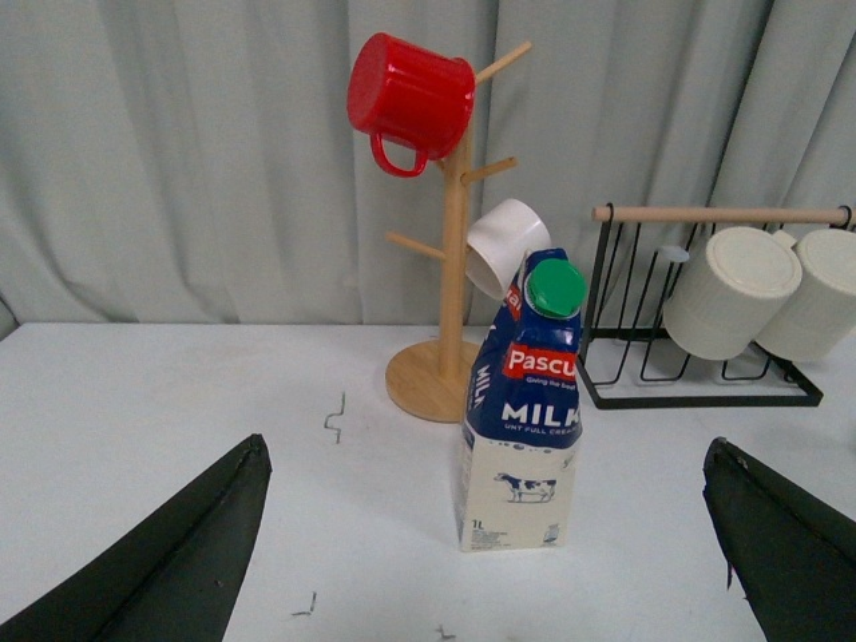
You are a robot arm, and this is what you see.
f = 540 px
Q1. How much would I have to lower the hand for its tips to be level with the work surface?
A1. roughly 26.1 centimetres

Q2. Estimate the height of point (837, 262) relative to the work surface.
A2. roughly 15.7 centimetres

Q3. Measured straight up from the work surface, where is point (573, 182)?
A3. roughly 18.1 centimetres

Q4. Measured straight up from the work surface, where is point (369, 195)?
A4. roughly 16.8 centimetres

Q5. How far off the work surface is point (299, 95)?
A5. roughly 25.8 centimetres

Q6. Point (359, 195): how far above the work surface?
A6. roughly 16.8 centimetres

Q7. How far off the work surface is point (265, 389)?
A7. roughly 0.0 centimetres

